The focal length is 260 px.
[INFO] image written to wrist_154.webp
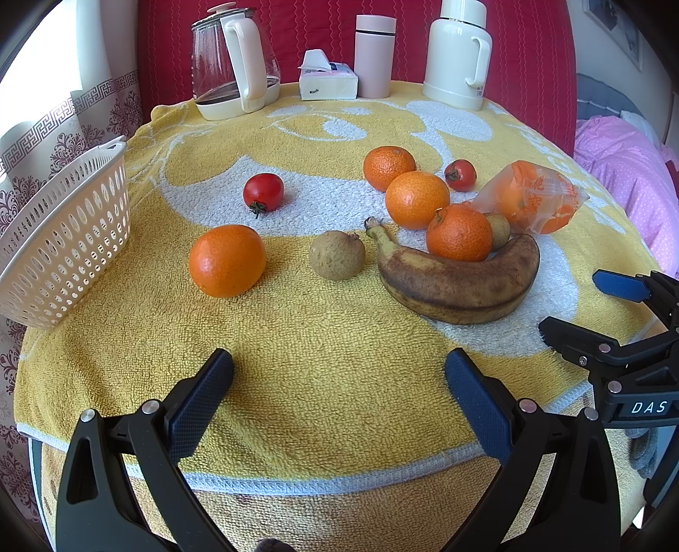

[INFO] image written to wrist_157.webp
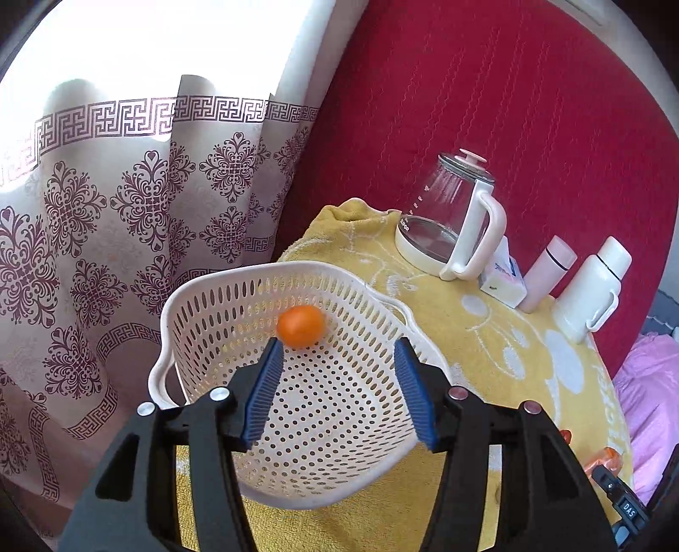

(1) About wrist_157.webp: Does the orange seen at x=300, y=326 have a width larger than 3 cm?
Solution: Yes
